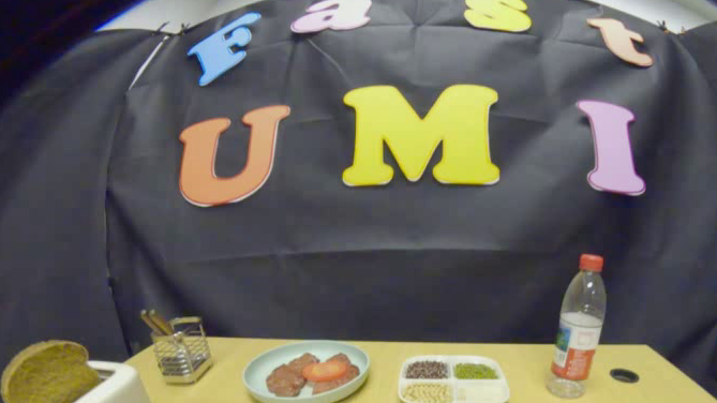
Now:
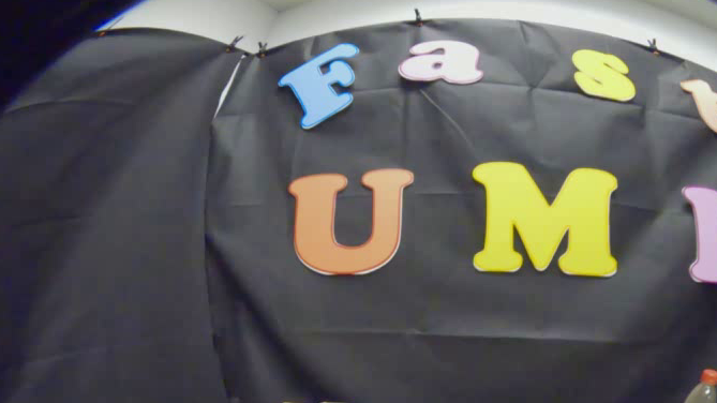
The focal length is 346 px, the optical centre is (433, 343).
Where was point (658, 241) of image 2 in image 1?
[549, 151]
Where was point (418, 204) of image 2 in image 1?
[292, 132]
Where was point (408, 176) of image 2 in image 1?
[285, 110]
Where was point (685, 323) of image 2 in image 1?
[588, 236]
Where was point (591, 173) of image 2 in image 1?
[468, 88]
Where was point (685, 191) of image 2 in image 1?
[580, 105]
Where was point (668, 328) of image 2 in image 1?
[567, 240]
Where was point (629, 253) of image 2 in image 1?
[515, 162]
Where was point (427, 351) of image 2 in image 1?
[296, 271]
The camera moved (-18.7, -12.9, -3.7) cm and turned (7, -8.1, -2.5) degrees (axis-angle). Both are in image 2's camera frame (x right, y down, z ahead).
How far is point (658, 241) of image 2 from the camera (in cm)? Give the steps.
Same point in image 1: (549, 151)
Lens distortion: too large to triangulate
Estimated depth ≈ 71.2 cm
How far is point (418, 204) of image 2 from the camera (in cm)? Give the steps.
Same point in image 1: (292, 132)
Lens distortion: too large to triangulate
Estimated depth ≈ 76.4 cm
